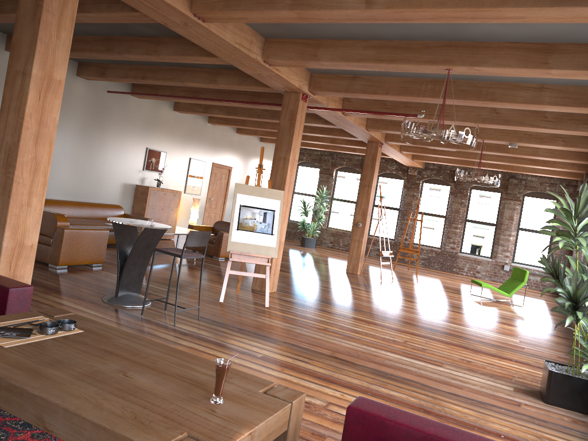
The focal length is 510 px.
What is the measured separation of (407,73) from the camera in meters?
6.81

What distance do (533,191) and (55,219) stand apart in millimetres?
12705

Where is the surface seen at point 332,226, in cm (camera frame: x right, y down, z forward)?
(130, 101, 1734)

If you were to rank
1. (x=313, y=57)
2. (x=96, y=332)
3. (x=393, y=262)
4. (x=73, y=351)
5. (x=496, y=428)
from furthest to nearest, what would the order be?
(x=393, y=262) → (x=313, y=57) → (x=496, y=428) → (x=96, y=332) → (x=73, y=351)

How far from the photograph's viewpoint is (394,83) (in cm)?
710

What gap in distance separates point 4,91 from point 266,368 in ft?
9.95

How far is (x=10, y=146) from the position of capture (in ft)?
12.3

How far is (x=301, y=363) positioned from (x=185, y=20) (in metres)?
3.56

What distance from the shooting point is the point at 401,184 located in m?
16.5

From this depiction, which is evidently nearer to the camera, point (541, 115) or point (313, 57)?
point (313, 57)

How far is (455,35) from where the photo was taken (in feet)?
17.0

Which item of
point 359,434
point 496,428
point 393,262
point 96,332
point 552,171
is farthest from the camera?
point 393,262

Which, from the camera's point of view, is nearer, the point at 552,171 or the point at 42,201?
the point at 42,201

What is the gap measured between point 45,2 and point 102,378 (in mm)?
2858

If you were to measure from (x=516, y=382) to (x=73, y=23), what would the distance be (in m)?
5.31

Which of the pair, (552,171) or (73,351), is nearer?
(73,351)

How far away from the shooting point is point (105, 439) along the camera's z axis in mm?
1835

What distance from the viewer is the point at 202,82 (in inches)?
335

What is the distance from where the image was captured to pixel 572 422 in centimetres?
430

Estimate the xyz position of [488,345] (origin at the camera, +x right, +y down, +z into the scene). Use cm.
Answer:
(255, 195, 665)

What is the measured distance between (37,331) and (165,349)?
681 millimetres

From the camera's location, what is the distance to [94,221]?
384 inches

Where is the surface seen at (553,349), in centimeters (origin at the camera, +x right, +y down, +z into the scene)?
(363, 213, 711)
